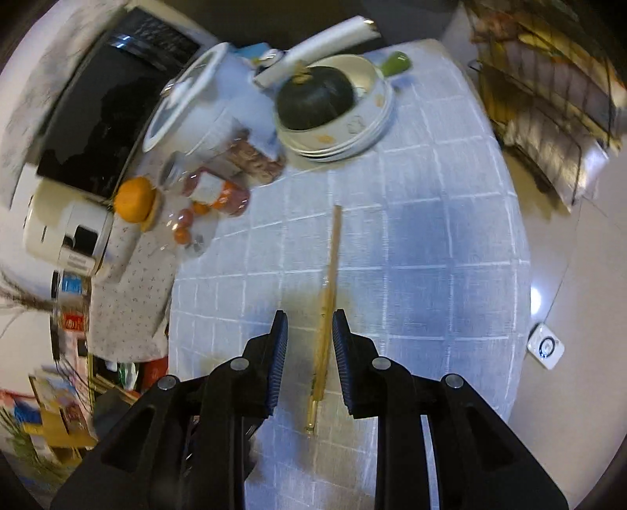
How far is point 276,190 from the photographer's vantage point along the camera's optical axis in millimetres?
358

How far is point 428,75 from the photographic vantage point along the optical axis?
247mm

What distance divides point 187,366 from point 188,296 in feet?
0.470

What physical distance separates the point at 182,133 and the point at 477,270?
1.328 ft

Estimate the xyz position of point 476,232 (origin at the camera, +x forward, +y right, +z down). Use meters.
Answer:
(0.199, 0.168, -0.027)

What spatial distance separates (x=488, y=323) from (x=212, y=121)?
1.368 feet

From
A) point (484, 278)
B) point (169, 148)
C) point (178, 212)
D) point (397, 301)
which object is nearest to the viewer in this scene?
point (484, 278)

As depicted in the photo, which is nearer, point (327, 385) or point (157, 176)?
point (327, 385)

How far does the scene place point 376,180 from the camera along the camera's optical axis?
271mm

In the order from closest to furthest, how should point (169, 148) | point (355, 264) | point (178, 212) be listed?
point (355, 264), point (169, 148), point (178, 212)

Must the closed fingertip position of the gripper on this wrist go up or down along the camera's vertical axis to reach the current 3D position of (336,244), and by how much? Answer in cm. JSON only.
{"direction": "up", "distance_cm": 5.4}

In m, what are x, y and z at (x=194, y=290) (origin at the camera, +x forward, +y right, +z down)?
(0.433, -0.226, 0.061)

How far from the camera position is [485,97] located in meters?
0.299

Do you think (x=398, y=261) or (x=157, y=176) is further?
(x=157, y=176)

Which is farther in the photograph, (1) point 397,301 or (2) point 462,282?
(1) point 397,301

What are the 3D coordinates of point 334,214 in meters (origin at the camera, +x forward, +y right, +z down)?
(0.295, 0.031, -0.056)

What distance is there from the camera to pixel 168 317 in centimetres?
70.6

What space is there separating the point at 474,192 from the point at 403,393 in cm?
23.2

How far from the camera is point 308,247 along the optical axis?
1.006 feet

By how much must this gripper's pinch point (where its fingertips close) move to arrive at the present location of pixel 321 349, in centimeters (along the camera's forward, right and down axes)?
(13.8, 1.3, 6.8)

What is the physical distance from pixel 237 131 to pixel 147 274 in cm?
56.7

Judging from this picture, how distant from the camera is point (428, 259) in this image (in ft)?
0.734

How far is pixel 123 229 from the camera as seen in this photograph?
0.508 meters

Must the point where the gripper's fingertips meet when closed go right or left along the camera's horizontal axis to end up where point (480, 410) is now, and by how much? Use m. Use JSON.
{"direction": "right", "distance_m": 0.051}

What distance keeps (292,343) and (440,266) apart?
0.640ft

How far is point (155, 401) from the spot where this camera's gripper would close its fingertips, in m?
0.090

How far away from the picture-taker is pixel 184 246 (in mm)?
483
